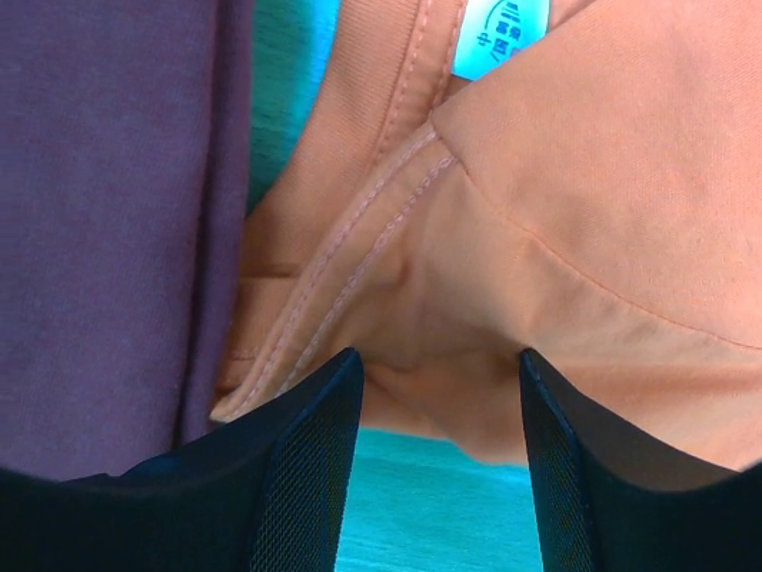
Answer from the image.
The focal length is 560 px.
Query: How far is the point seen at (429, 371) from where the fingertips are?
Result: 0.3 inches
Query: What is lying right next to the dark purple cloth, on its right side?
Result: an orange garment
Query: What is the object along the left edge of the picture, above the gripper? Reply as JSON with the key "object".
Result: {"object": "dark purple fabric"}
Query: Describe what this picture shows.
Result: Two dark gripper fingers reach over a folded orange garment with stitched seams, which lies on a turquoise surface beside a piece of dark purple fabric.
